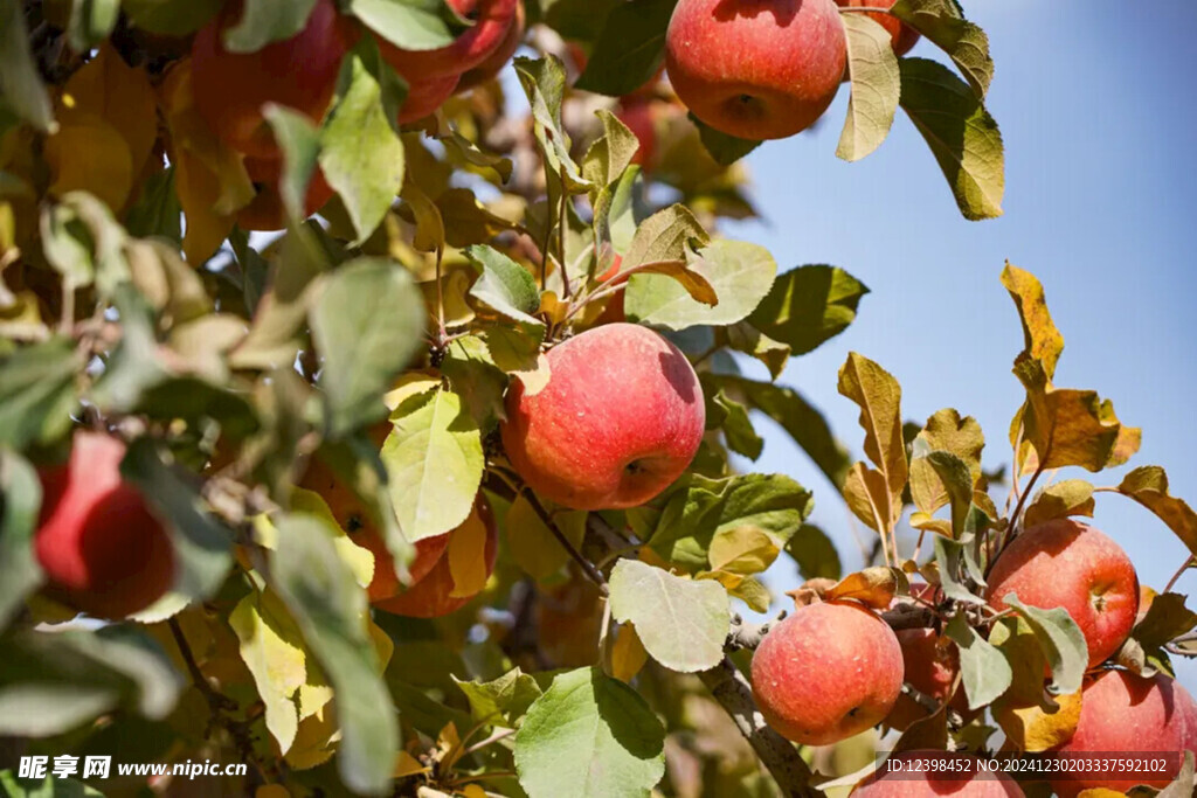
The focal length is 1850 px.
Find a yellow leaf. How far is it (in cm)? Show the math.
Position in the image: (878, 429)
Edge pixels: (858, 354), (897, 521)
Size in the image = √((897 - 858)² + (521 - 354)²) = 171 px
True size ≈ 7.6 cm
Distance = focal length × true size / size in the image = 1850 × 7.6 / 171 = 82.2 cm
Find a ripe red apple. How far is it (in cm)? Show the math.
Position in the image: (607, 420)
Edge pixels: (518, 472), (691, 367)
Size in the image = √((691 - 518)² + (472 - 367)²) = 202 px
True size ≈ 7.8 cm
Distance = focal length × true size / size in the image = 1850 × 7.8 / 202 = 71.4 cm
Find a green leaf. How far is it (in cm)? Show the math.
Position in the image: (362, 146)
Edge pixels: (362, 240), (367, 39)
Size in the image = √((367 - 362)² + (240 - 39)²) = 201 px
True size ≈ 6.4 cm
Distance = focal length × true size / size in the image = 1850 × 6.4 / 201 = 58.9 cm
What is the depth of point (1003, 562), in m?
0.773
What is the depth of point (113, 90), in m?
0.657
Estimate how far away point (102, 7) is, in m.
0.576
